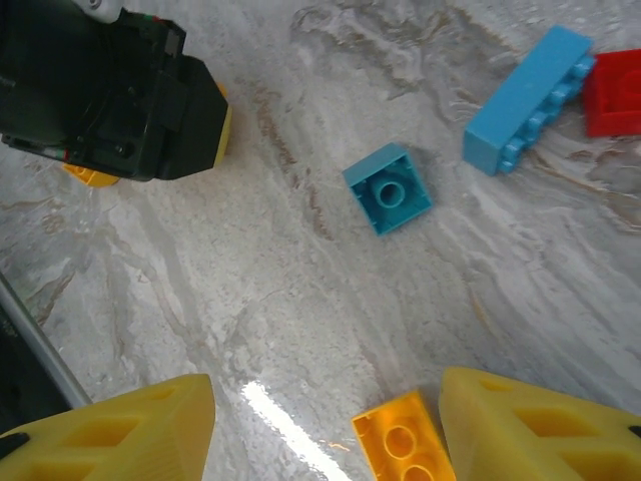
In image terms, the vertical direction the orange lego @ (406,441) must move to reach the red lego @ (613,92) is up.
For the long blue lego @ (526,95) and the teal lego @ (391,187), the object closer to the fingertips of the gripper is the teal lego.
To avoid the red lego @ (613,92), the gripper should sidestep left.
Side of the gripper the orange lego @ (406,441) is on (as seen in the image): right
